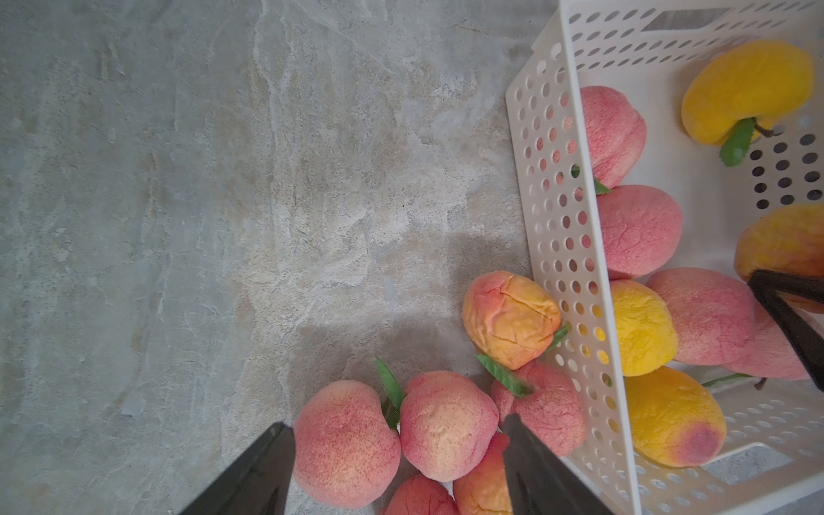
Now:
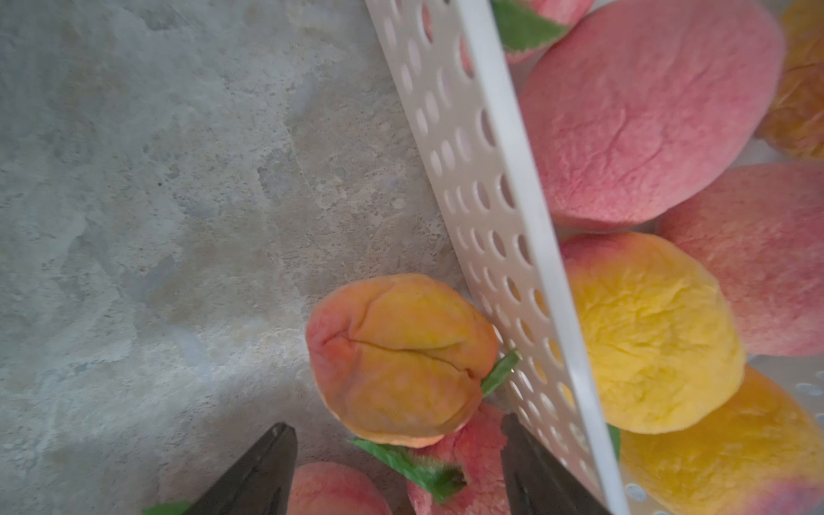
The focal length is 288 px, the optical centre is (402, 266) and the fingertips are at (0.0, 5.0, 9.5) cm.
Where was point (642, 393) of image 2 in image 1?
[632, 344]
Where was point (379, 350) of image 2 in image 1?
[513, 299]
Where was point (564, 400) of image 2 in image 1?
[598, 336]
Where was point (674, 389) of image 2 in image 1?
[646, 341]
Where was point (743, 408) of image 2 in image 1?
[679, 385]
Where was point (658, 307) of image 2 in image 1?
[640, 305]
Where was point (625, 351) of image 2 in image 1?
[625, 321]
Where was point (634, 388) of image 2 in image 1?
[629, 341]
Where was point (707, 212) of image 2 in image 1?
[668, 281]
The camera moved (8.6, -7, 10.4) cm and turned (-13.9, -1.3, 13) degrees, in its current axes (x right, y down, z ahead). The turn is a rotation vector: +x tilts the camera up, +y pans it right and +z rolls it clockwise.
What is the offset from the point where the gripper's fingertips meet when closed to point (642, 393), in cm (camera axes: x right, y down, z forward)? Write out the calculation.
Match in image 1: (632, 344)
Lens distortion: small
Without the rotation = (632, 344) rotated by (13.9, 1.3, -13) degrees = (643, 220)
Shift in y = 220 - 393 = -173 px
Pixels from centre = 220 - 266 = -46 px
Depth = (focal length · move down - pixels from centre · move ahead) / shift = (288 · (-7) - (-46) · 10.4) / (-173) = (-2016 - (-478.4)) / (-173) = -1537.6 / (-173) = 8.9 cm
Right of the camera ≈ 7.5 cm
Down from the camera ≈ 3.7 cm
Offset = (right, down, depth) - fingertips = (7.5, 3.7, 8.9) - (0.0, 5.0, 9.5) = (7.5, -1.3, -0.6) cm
Is that point where the fingertips would close? no
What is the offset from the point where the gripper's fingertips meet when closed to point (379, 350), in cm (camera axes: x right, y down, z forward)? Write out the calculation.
Match in image 1: (513, 299)
Lens distortion: small
Without the rotation = (513, 299) rotated by (13.9, 1.3, -13) degrees = (519, 202)
Shift in y = 202 - 350 = -148 px
Pixels from centre = 202 - 266 = -64 px
Depth = (focal length · move down - pixels from centre · move ahead) / shift = (288 · (-7) - (-64) · 10.4) / (-148) = (-2016 - (-665.6)) / (-148) = -1350.4 / (-148) = 9.1 cm
Right of the camera ≈ -0.7 cm
Down from the camera ≈ 2.5 cm
Offset = (right, down, depth) - fingertips = (-0.7, 2.5, 9.1) - (0.0, 5.0, 9.5) = (-0.7, -2.5, -0.4) cm
Is that point where the fingertips would close? no
